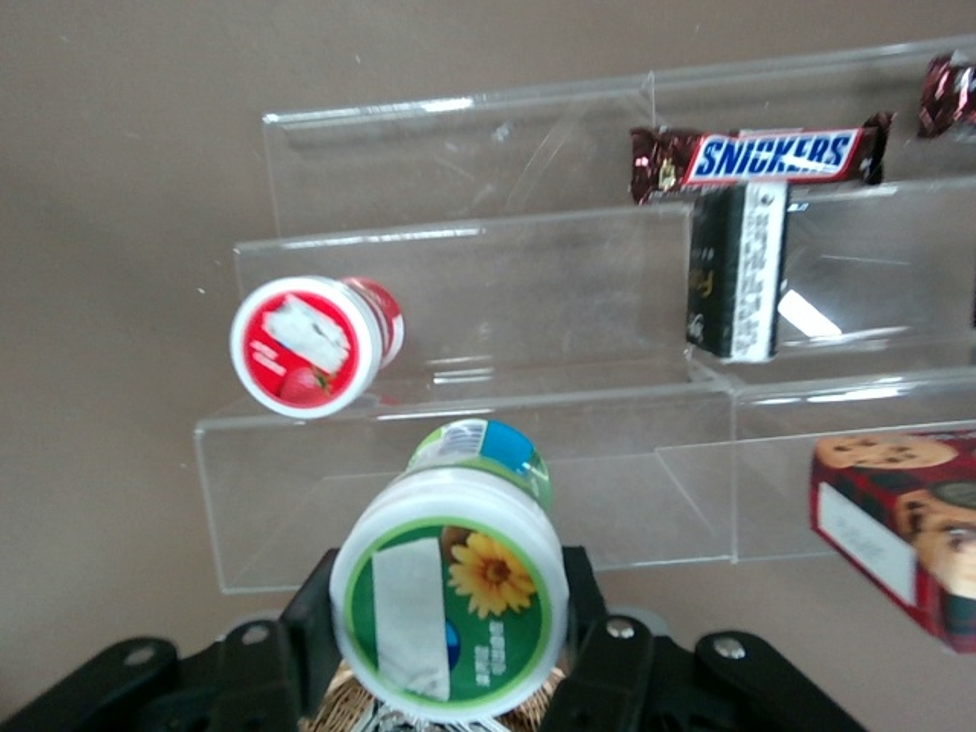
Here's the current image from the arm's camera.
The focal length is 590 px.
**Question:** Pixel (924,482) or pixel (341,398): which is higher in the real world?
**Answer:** pixel (924,482)

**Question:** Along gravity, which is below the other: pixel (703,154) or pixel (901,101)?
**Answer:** pixel (901,101)

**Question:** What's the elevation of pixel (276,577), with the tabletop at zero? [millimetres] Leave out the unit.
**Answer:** 149

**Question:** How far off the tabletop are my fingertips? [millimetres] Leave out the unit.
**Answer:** 247

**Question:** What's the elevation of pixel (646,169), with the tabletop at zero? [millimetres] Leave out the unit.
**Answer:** 35

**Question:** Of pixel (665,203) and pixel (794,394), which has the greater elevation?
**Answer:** pixel (794,394)

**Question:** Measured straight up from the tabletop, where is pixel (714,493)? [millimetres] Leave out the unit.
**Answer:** 146

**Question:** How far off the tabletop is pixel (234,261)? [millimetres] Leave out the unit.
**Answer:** 0

